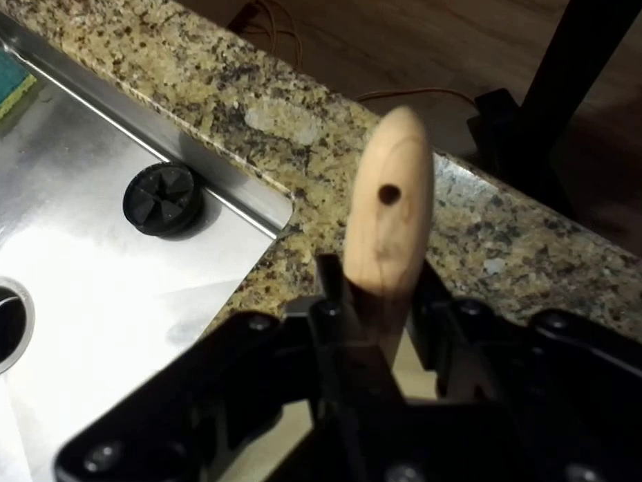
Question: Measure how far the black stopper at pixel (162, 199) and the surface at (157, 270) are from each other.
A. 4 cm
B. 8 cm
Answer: B.

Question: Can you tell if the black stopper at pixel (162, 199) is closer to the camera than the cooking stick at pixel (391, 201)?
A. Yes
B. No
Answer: B.

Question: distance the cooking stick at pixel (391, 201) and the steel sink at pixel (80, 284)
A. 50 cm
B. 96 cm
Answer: A.

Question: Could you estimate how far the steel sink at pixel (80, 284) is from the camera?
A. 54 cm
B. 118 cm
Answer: A.

